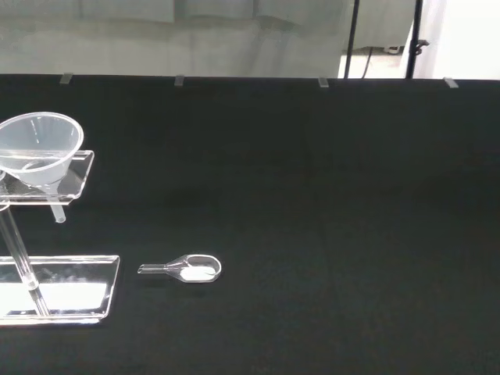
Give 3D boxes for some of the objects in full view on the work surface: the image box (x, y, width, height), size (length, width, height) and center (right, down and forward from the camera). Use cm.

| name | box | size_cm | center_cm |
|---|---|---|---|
| clear plastic scoop | [138, 255, 84, 28] | [10.9, 3.1, 1.7] | [-9.1, 10.6, 62.1] |

